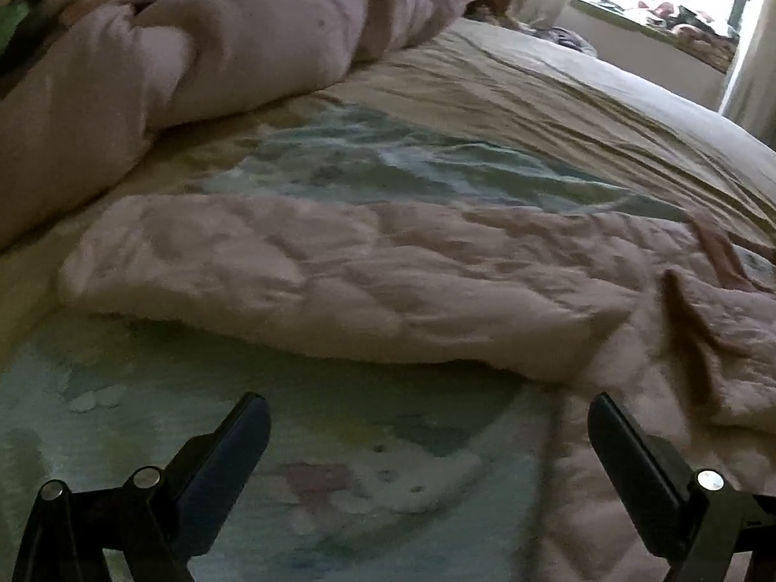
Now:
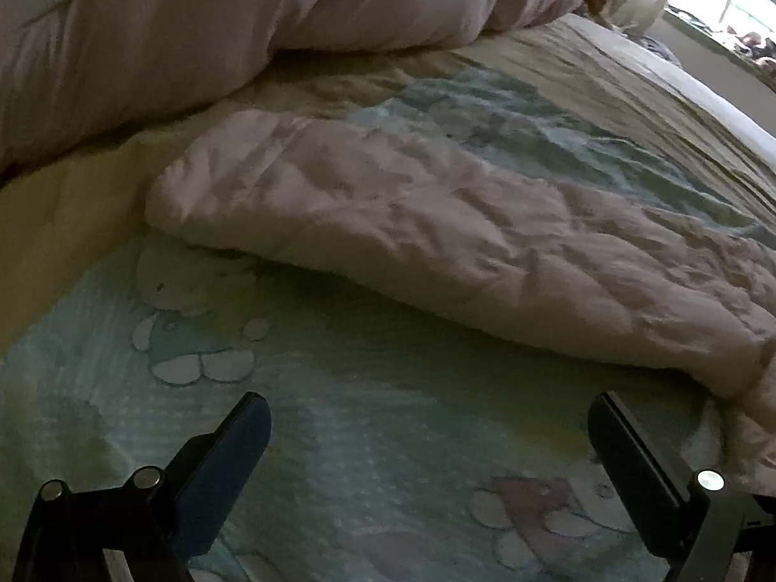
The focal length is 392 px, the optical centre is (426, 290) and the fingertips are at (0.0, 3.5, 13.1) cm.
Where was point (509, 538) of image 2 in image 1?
[297, 512]
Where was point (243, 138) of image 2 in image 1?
[119, 224]
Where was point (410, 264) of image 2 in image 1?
[211, 306]
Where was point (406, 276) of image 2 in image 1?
[210, 316]
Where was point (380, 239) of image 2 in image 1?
[189, 292]
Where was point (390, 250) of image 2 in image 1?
[196, 298]
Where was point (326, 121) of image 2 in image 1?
[181, 195]
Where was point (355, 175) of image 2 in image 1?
[184, 243]
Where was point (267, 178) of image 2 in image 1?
[129, 256]
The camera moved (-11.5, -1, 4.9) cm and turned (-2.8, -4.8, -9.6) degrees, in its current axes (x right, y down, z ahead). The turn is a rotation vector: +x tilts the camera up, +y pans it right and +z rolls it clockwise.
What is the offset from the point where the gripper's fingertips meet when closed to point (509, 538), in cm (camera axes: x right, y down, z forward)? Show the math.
Match in image 1: (297, 512)
Lens distortion: too large to triangulate
Depth by eye ≈ 15.0 cm
Right of the camera ≈ 3.8 cm
Down from the camera ≈ 11.3 cm
From the fingertips = (right, down, depth) - fingertips = (3.8, 11.3, 15.0) - (0.0, 3.5, 13.1) = (3.8, 7.8, 1.9) cm
Between the fingers? no
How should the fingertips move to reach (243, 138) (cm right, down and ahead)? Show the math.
Match in image 1: (119, 224)
Lens distortion: too large to triangulate
Depth by eye ≈ 25.3 cm
Right of the camera ≈ -13.6 cm
Down from the camera ≈ -11.4 cm
From the fingertips = (right, down, depth) - fingertips = (-13.6, -11.4, 25.3) - (0.0, 3.5, 13.1) = (-13.6, -14.9, 12.2) cm
Between the fingers? no
